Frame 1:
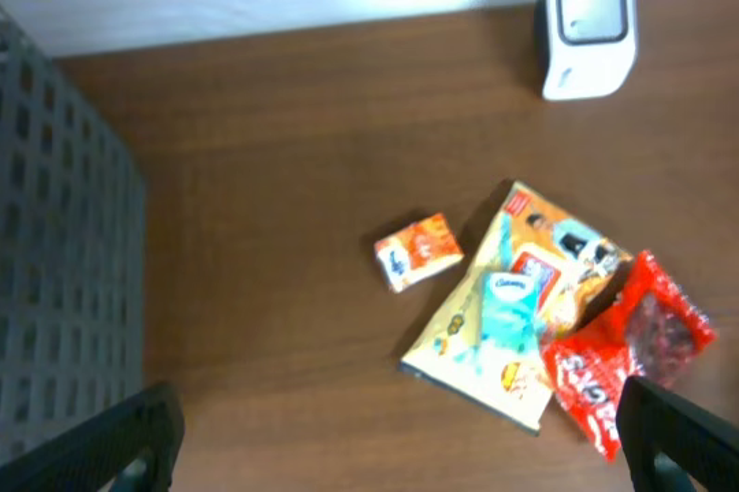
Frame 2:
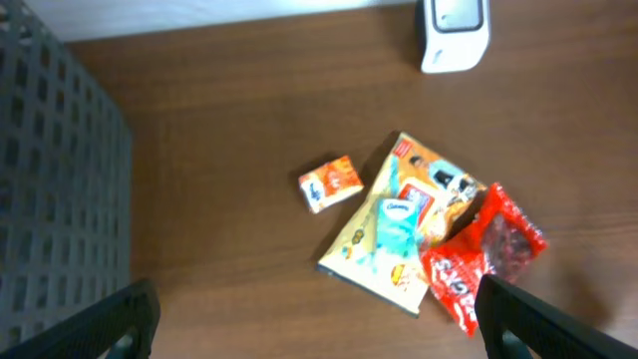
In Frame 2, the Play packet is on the right.
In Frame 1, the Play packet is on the right.
